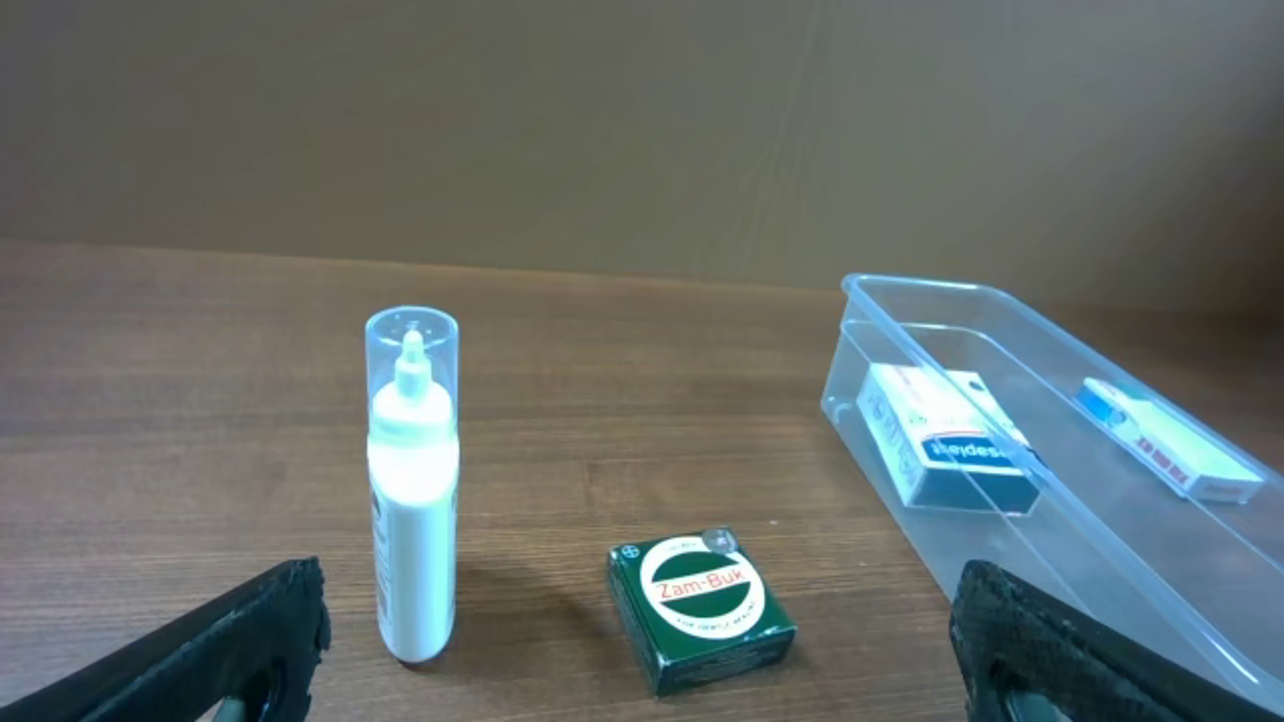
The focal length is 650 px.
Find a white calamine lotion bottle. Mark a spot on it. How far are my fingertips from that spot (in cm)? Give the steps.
Where the fingertips would meet: at (637, 593), depth ~ 9.5 cm
White calamine lotion bottle: at (412, 333), depth ~ 20.6 cm
Forward = object depth - fingertip depth = 20.6 - 9.5 = 11.1 cm
Right of the fingertips ~ -7.2 cm
Down from the fingertips ~ -4.3 cm
Distance = sqrt(forward**2 + right**2 + down**2) = sqrt(11.1**2 + (-7.2)**2 + (-4.3)**2) = 13.9 cm
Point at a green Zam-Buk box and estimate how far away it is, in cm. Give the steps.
Location: (711, 630)
Edge pixels: (681, 536), (723, 676)
Apparent size = sqrt((723 - 681)**2 + (676 - 536)**2) = 146 px
Actual size ~ 6.3 cm
Depth = focal length * actual size / apparent size = 650 * 6.3 / 146 = 28.0 cm
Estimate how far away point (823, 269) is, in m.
0.675
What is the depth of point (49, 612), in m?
0.255
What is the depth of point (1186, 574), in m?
0.346
